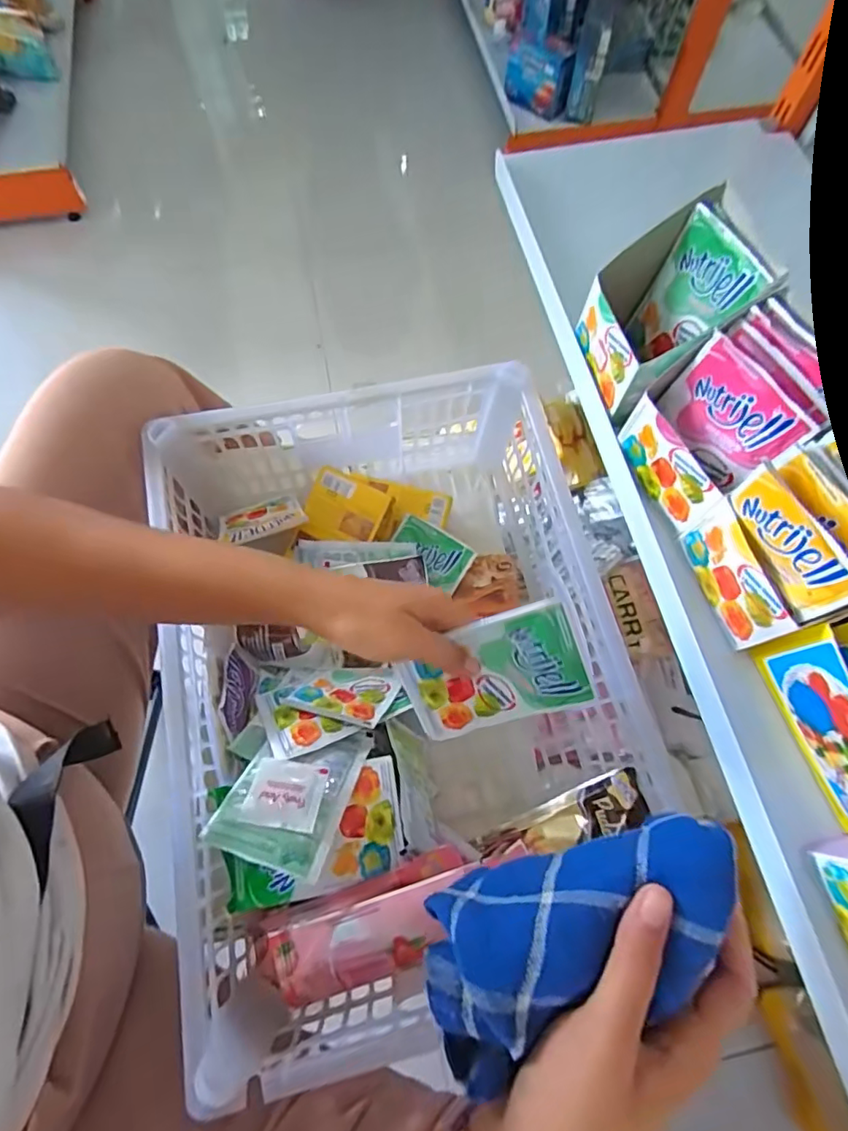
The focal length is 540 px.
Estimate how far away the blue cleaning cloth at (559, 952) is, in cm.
23.6
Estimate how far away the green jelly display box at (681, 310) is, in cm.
35.5
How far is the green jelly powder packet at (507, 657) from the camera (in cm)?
34.6
